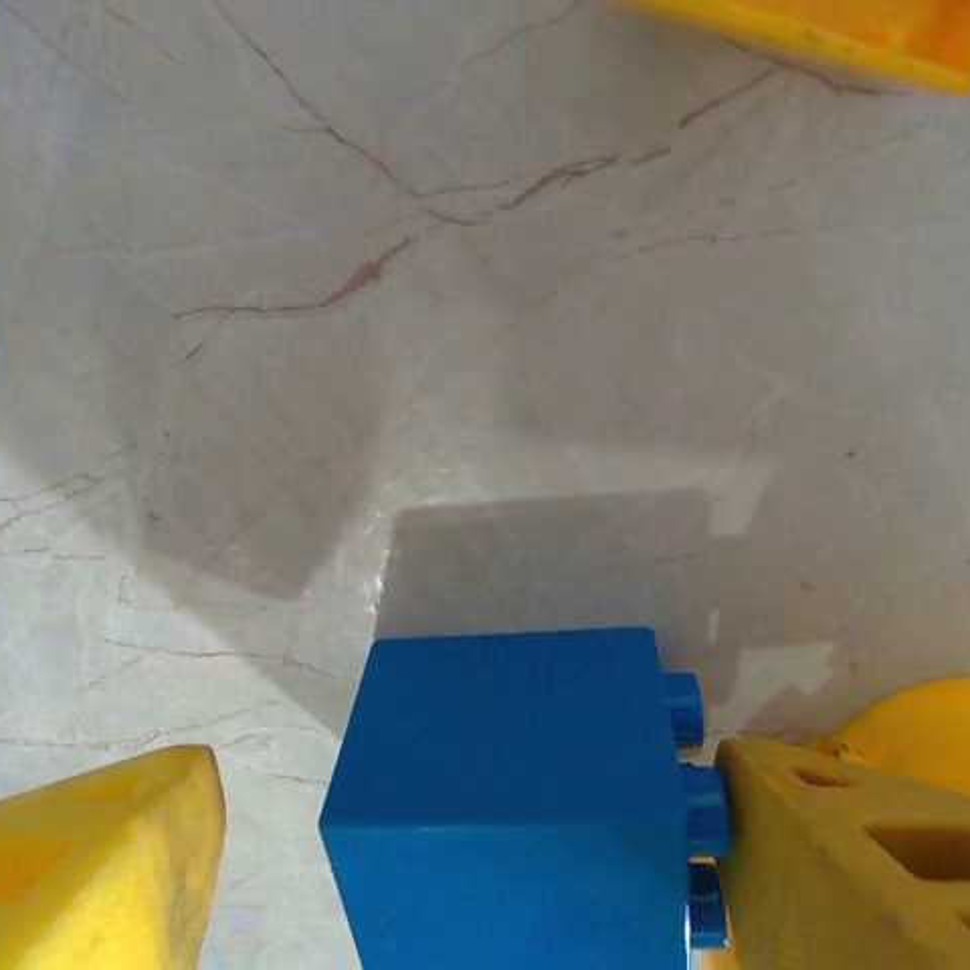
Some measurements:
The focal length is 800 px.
The depth of the blue brick seen at [502, 837] is 8 cm.
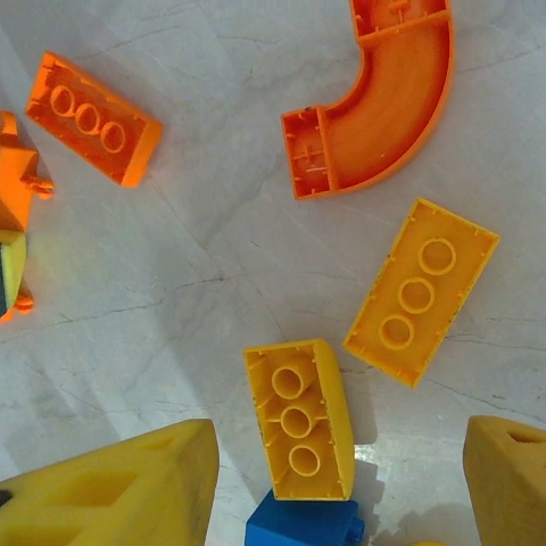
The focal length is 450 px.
The depth of the blue brick seen at [303, 526] is 18 cm.
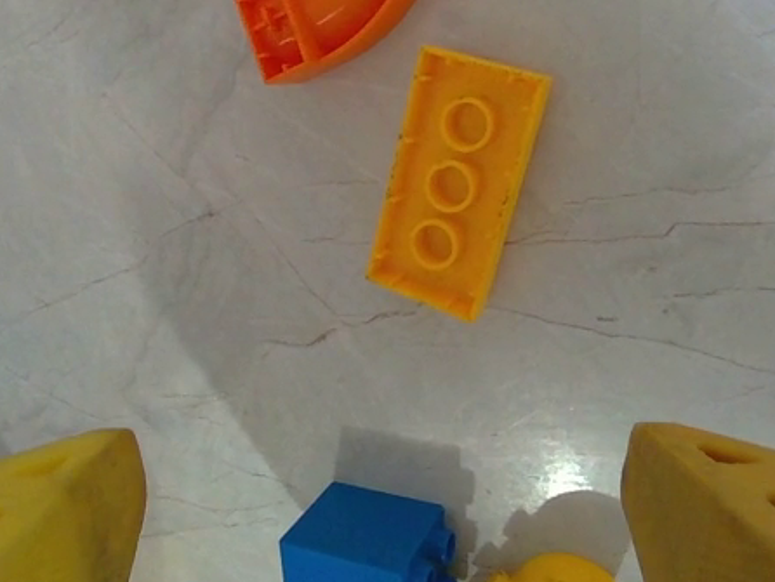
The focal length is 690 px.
The depth of the blue lego seen at [372, 560] is 18 cm.
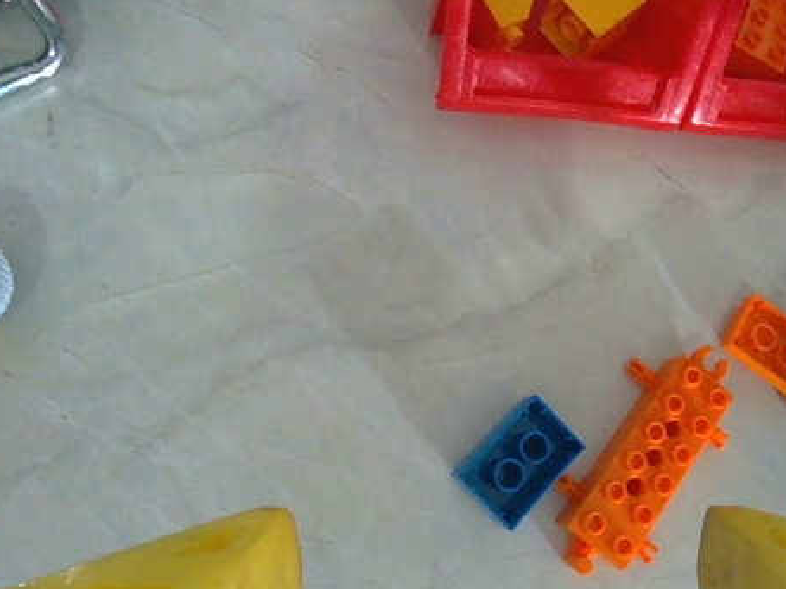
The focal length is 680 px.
The depth of the blue brick is 28 cm.
